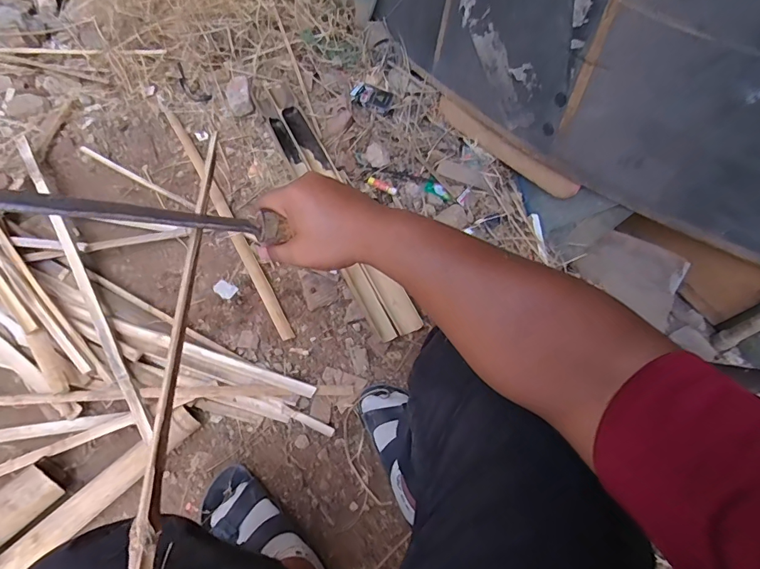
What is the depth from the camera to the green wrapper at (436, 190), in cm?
99.3
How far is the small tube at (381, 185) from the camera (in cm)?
102.0
